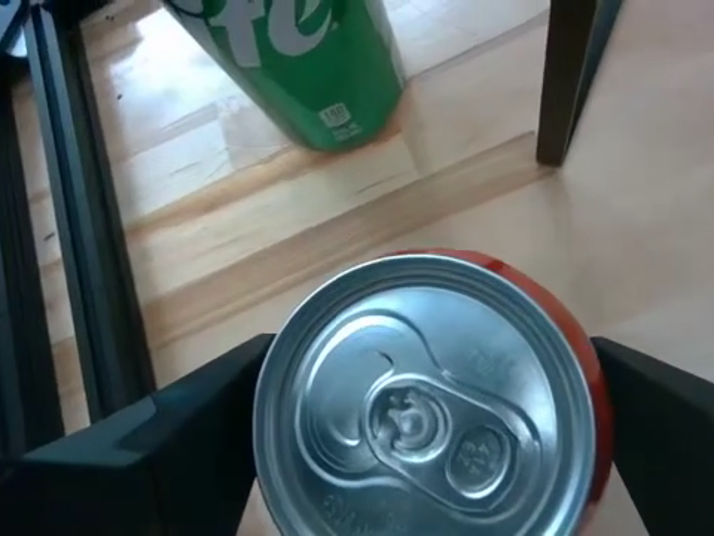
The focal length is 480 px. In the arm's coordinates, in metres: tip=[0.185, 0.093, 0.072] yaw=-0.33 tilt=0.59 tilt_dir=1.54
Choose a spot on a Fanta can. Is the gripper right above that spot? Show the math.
Fanta can: pixel (427, 410)
Spot straight below the gripper: (432, 356)
Offset right in the image ≈ 0.002 m
Offset up in the image ≈ -0.010 m
Image right, in the arm's axes = (cos(yaw), sin(yaw)) = (cos(-0.33), sin(-0.33)) = (0.946, -0.324)
Image up, in the arm's axes = (-sin(yaw), cos(yaw)) = (0.324, 0.946)
Move = offset right × image right + offset up × image up = 0.002 × (0.946, -0.324) + (-0.010) × (0.324, 0.946) = (-0.001, -0.010) m
Goal = tip + move = (0.185, 0.093) + (-0.001, -0.010) = (0.184, 0.083) m
Distance to move = √((-0.001)² + (-0.010)²) = 0.010 m
Lined up (within 0.02 m)? 0.010 < 0.02, so yes
